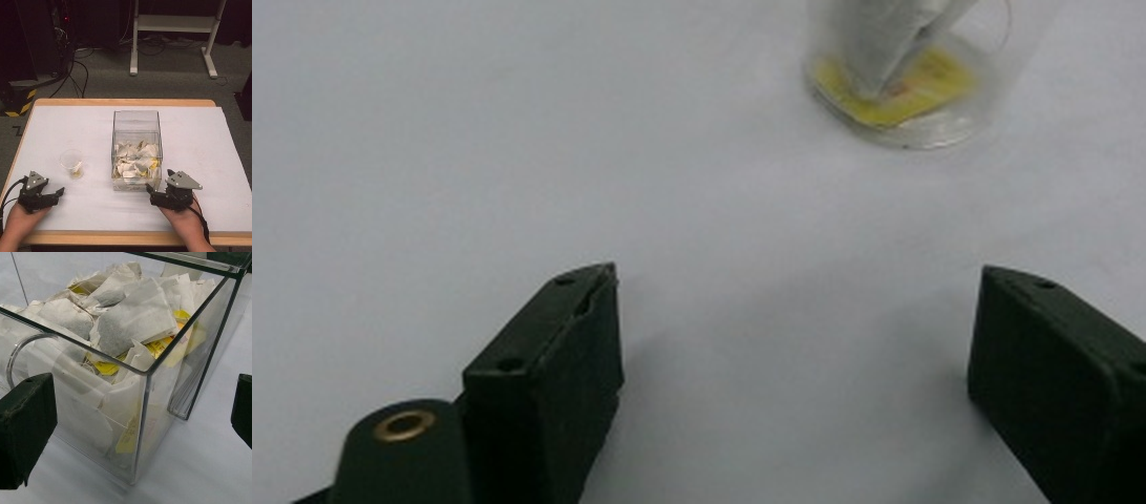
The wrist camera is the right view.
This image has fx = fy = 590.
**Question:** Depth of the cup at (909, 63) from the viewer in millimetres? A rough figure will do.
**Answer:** 124

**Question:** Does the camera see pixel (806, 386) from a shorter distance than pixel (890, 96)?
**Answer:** yes

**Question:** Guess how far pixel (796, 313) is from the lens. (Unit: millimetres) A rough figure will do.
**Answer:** 113

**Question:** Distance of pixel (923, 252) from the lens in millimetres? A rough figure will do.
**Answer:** 119

